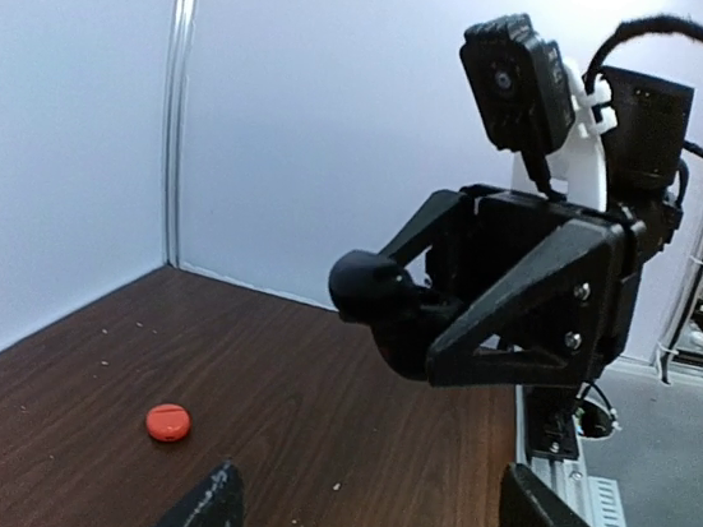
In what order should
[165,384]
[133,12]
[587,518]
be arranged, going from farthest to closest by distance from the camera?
[133,12]
[165,384]
[587,518]

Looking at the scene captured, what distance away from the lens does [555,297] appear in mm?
145

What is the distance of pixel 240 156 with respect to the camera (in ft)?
2.596

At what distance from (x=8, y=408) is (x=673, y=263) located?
3.316 ft

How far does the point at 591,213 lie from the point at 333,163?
2.023 feet

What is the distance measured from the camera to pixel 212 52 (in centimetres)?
74.8

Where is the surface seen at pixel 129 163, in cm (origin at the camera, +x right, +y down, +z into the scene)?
(-42.3, -18.9, 73.0)

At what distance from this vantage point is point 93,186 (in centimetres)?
65.8

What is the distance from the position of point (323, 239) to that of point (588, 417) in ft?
1.759

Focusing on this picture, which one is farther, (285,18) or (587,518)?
(285,18)

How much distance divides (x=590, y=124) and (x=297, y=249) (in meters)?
0.689

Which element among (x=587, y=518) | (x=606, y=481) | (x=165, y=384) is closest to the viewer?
(x=587, y=518)

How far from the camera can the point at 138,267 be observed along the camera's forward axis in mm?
811

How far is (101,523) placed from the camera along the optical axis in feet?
0.965

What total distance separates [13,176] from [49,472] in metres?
0.424

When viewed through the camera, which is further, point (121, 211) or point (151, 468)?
point (121, 211)

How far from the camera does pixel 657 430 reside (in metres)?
0.477

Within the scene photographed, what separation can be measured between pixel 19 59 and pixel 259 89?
42.8 centimetres

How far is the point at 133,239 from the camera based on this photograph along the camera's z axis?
78.2 cm

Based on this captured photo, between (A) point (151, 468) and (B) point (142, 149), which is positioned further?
(B) point (142, 149)

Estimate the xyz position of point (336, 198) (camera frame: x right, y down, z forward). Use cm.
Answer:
(-2.7, -11.5, 75.4)

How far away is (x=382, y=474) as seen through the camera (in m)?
0.412

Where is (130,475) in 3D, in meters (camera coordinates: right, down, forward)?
(-0.223, 0.211, 0.357)
